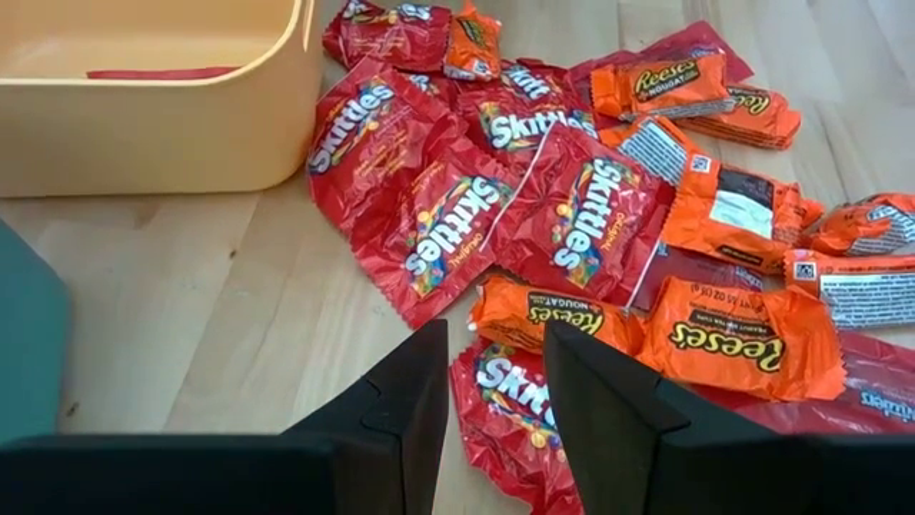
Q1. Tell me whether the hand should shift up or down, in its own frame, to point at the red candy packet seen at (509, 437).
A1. Down

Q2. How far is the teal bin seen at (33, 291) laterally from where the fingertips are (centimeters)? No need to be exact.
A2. 17 centimeters left

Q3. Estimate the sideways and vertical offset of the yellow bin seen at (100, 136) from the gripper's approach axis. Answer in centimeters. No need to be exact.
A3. 15 centimeters left, 4 centimeters up

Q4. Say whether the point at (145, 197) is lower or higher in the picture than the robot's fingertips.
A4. Higher

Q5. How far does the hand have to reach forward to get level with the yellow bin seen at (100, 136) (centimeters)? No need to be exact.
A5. Roughly 9 centimeters

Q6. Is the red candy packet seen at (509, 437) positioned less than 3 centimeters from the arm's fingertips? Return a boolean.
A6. False

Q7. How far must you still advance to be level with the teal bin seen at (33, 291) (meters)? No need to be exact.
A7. Roughly 0.06 meters

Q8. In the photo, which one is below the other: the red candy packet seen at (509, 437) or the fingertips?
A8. The red candy packet seen at (509, 437)

